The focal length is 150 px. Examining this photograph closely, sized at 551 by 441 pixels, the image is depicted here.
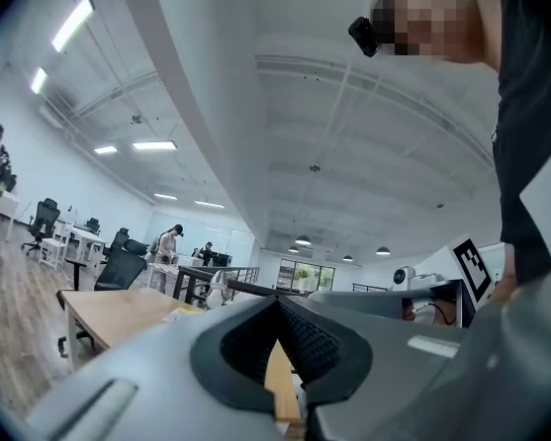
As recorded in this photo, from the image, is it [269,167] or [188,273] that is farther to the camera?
[269,167]

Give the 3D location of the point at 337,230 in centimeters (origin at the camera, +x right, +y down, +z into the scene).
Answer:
(293.5, 48.3, 669.9)

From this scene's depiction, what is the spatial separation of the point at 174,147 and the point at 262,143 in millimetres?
1650

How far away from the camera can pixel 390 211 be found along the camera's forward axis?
4293 mm

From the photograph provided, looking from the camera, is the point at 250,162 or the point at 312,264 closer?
the point at 250,162

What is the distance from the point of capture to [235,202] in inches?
100.07

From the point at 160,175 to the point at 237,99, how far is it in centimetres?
522.0

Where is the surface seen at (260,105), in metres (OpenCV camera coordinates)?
(-0.233, -1.785, 1.982)

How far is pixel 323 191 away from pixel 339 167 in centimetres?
114.8

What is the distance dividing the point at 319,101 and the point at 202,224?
18.341ft

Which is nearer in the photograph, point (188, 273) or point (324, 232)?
point (188, 273)

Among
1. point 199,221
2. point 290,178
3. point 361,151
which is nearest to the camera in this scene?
point 361,151

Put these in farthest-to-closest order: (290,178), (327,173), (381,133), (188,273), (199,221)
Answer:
(199,221) → (290,178) → (327,173) → (381,133) → (188,273)

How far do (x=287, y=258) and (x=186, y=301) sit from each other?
555.0cm

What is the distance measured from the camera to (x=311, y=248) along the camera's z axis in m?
6.62

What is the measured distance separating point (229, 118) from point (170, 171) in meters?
4.51

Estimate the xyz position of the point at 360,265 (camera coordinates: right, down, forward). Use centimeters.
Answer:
(407.1, 214.8, 639.0)

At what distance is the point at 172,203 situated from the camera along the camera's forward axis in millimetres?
5727

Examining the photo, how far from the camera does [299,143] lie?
284.0 centimetres

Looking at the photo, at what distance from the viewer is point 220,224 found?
5813 millimetres

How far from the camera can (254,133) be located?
2180 millimetres

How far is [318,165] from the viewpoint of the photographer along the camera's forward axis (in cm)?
227.4

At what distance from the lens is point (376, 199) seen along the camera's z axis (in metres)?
3.94
